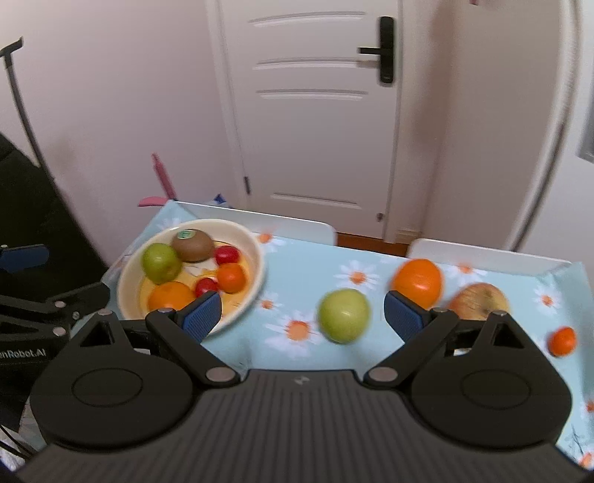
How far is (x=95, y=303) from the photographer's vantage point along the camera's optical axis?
0.466ft

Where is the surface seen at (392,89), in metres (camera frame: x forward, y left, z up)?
(0.965, -0.365, 0.552)

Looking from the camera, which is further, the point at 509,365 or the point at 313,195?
the point at 313,195

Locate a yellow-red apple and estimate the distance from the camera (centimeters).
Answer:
(479,301), 22.6 centimeters

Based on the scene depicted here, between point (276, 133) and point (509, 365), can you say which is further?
point (276, 133)

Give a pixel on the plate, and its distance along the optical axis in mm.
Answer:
(256, 260), 342 mm

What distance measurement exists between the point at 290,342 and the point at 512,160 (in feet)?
1.472

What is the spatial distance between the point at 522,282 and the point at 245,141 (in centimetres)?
129.9

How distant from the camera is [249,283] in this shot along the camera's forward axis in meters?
0.336

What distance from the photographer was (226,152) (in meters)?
1.361

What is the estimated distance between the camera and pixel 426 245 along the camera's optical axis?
332 mm

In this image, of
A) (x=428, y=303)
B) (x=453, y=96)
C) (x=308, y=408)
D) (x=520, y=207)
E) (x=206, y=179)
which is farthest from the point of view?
(x=206, y=179)

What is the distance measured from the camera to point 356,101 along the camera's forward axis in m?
1.047

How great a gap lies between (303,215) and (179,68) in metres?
0.992

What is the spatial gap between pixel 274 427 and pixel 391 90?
1.156 meters

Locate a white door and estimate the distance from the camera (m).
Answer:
(315, 111), 1.131 m

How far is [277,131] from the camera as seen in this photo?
1.250 meters

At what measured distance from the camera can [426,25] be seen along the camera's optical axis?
744 millimetres

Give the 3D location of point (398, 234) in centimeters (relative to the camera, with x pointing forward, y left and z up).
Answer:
(141.4, -52.3, -3.2)

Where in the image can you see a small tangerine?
(562, 341)

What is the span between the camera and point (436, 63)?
2.724 ft

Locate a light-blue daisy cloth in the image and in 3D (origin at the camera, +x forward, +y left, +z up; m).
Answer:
(297,267), at (0.360, 0.005, -0.051)
